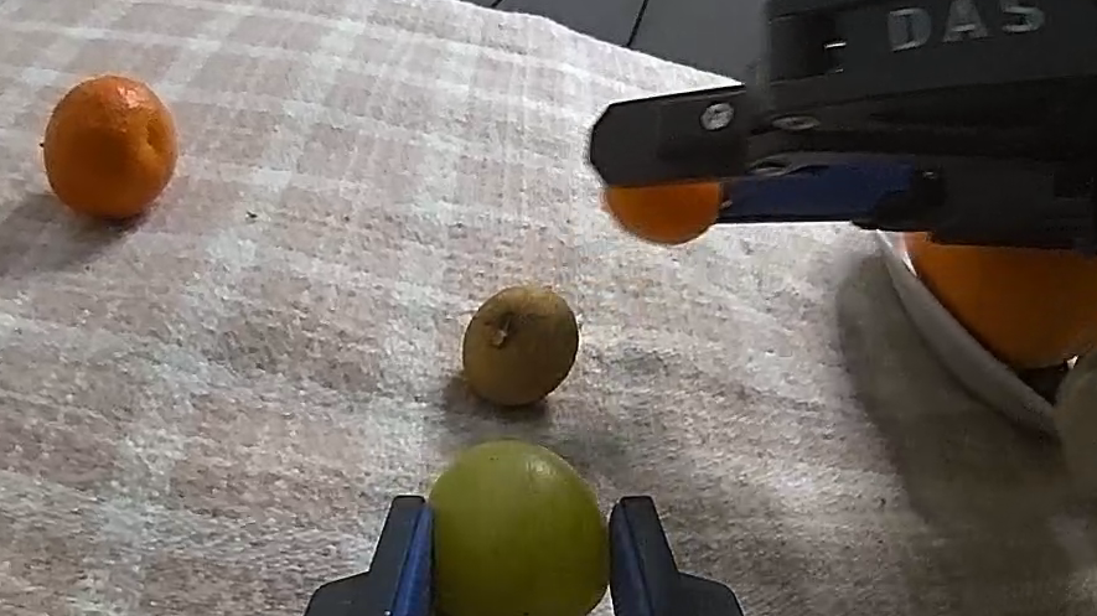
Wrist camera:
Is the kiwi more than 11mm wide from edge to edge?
yes
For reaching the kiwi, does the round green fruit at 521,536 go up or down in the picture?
up
